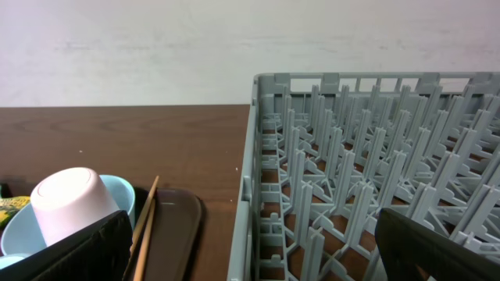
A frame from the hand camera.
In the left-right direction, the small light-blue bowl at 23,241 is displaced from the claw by 22.8 centimeters to the left.
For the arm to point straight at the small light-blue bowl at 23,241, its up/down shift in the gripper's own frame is 12.9 centimeters down.
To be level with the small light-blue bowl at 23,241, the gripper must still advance 11.5 centimeters.
